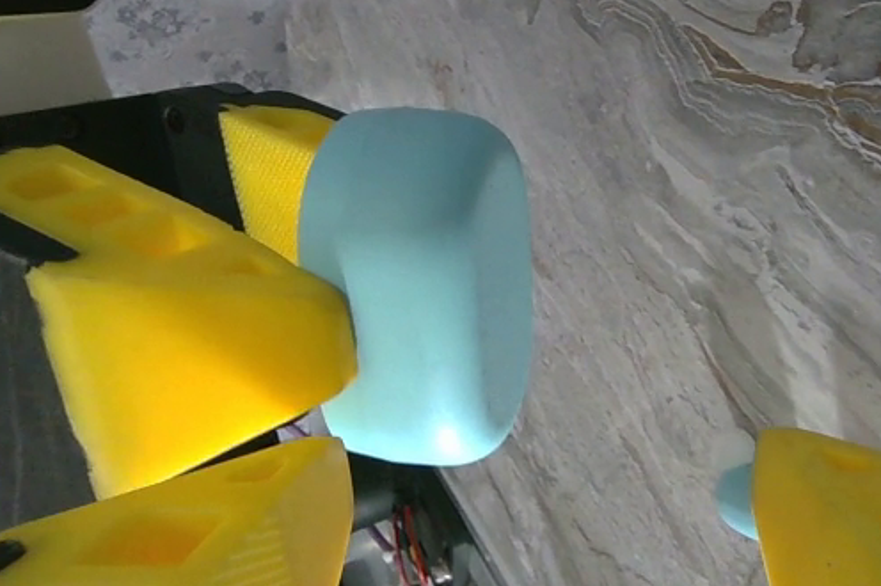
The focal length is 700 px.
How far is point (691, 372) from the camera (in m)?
0.189
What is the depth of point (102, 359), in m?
0.088
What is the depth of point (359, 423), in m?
0.103
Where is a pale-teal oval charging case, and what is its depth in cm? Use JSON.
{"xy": [412, 224], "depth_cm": 9.2}
